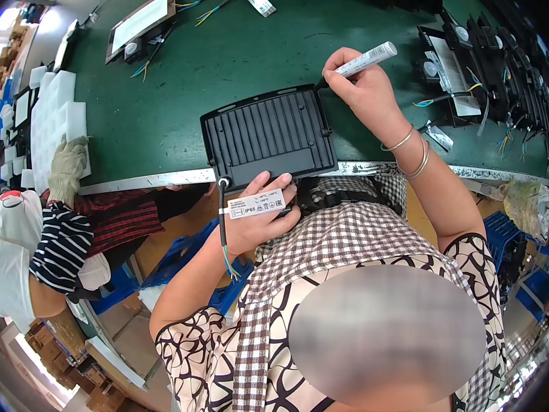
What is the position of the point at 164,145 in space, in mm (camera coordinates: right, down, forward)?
(-195, -108, 328)

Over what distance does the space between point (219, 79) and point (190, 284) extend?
0.33 metres

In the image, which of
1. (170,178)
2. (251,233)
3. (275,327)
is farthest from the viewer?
(170,178)

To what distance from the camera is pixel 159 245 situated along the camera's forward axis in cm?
136.0

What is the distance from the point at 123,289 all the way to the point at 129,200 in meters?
1.16

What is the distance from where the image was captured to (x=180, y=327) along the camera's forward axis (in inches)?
10.08

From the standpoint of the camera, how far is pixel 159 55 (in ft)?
0.92

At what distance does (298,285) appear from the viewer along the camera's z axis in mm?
172

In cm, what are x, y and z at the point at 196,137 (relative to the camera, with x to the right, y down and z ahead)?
(-12.9, -11.3, 31.9)

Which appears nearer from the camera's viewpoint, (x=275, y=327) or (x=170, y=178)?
(x=275, y=327)

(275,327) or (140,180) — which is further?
(140,180)

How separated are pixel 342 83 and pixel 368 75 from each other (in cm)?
3.2

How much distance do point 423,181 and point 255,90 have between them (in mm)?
273

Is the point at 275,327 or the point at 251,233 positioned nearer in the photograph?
the point at 275,327

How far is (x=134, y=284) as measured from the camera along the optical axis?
1.28 metres

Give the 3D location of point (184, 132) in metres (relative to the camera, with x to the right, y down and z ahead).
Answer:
(-0.152, -0.126, 0.319)

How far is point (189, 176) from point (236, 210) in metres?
0.13

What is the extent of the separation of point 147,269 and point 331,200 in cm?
169.1

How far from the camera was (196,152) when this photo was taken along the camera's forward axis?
0.33 m

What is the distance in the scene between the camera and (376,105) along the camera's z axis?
0.624 ft

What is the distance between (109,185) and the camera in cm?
35.0

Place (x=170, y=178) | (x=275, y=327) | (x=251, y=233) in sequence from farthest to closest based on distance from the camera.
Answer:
(x=170, y=178), (x=251, y=233), (x=275, y=327)

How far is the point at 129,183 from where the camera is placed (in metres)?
0.35
